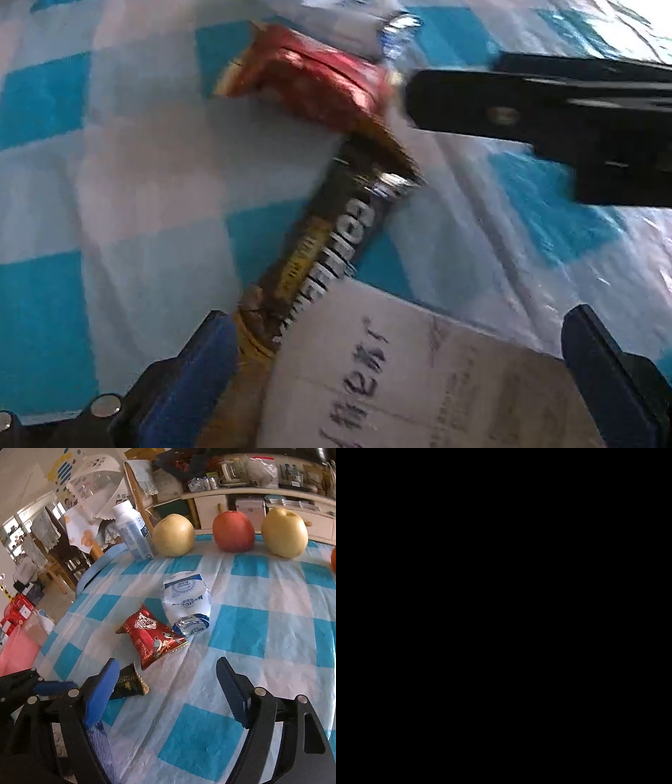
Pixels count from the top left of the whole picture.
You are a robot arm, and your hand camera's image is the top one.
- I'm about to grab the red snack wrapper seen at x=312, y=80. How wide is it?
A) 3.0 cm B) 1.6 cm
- A)
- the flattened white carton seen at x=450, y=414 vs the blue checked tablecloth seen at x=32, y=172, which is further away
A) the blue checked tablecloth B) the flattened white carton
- A)
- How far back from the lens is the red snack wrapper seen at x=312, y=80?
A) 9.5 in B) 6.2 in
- B)
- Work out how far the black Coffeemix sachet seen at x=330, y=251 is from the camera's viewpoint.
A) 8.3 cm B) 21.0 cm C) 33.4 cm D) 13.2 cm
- D)
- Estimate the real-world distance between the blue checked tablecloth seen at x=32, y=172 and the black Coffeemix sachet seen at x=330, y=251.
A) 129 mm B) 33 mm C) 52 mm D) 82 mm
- A)
